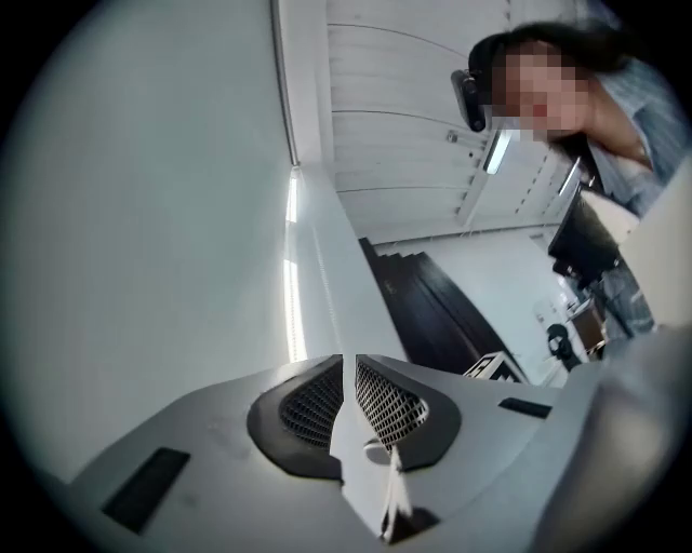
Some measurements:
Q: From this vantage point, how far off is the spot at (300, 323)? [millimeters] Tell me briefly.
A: Somewhere near 346 mm.
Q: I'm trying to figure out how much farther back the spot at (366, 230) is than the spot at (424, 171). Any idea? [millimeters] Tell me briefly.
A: 466 mm, approximately.
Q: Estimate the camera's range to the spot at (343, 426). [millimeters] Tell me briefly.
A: 225 mm from the camera.
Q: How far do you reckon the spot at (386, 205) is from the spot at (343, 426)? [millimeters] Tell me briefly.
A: 1909 mm
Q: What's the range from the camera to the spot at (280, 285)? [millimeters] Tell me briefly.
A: It's roughly 409 mm from the lens.
